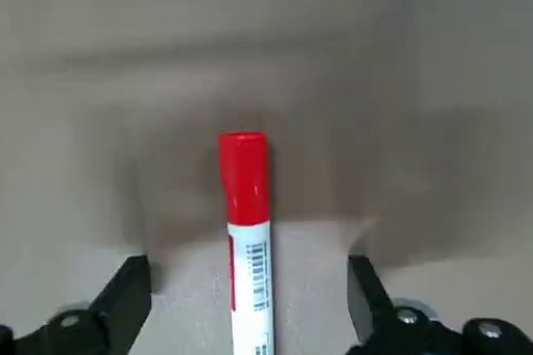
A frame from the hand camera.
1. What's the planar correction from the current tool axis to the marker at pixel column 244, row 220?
1 millimeter left; 27 millimeters up
